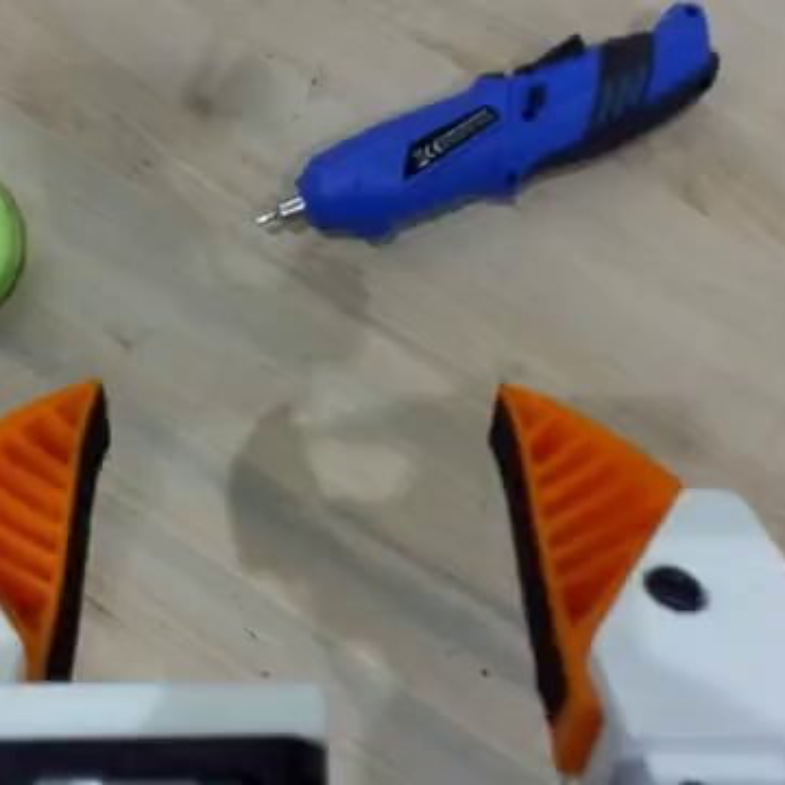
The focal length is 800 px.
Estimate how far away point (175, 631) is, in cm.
42.0
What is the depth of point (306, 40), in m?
0.417
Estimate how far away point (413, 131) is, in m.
0.370
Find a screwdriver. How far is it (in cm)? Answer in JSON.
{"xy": [496, 127], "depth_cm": 36.7}
